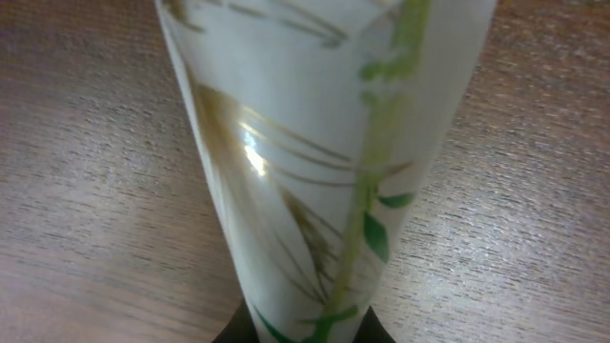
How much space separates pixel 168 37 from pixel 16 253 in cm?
13.9

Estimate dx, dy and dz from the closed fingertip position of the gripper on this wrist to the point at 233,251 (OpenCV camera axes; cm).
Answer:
(-2.6, -0.5, 2.0)

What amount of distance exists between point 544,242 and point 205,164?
0.114m

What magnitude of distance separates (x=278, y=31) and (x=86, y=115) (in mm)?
76

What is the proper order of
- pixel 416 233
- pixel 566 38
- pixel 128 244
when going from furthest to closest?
1. pixel 128 244
2. pixel 416 233
3. pixel 566 38

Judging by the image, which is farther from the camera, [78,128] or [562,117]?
[78,128]

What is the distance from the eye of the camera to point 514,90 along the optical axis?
80 mm

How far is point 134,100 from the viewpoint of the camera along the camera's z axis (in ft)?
0.328

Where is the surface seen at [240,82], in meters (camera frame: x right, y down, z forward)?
(-0.017, -0.024, 0.084)

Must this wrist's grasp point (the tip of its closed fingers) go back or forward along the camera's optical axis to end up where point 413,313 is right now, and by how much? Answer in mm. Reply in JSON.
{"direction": "forward", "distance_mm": 27}

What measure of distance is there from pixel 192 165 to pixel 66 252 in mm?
86

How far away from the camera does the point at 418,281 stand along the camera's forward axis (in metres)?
0.114

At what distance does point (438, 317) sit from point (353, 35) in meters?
0.109

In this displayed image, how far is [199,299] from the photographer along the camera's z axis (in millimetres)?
139

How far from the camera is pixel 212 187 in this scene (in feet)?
0.359

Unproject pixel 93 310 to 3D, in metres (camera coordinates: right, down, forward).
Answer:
(-0.107, 0.072, 0.157)

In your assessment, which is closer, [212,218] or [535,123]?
[535,123]

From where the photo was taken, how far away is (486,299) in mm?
113

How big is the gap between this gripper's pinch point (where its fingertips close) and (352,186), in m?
0.034

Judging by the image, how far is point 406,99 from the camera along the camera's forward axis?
8.4 cm

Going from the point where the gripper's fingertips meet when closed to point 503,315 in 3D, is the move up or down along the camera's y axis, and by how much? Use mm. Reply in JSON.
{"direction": "down", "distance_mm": 20}

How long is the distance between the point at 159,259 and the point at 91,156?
0.050 meters

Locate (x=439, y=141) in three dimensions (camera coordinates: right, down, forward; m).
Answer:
(0.040, -0.008, 0.090)

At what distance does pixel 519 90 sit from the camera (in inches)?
3.16

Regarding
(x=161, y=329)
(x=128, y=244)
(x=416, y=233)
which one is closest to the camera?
(x=416, y=233)

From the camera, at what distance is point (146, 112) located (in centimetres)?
10.1

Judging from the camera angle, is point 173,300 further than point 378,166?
Yes
